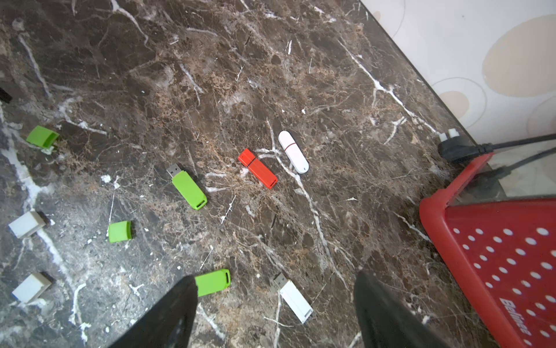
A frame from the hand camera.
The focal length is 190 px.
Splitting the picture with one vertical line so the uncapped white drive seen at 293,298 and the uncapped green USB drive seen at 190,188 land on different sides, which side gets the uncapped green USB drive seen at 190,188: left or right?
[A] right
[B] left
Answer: B
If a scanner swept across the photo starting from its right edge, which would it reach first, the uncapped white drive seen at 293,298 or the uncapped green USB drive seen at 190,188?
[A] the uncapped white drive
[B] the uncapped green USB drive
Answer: A
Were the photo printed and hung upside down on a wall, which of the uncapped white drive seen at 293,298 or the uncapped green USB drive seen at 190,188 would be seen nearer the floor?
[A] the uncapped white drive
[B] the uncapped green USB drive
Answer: B
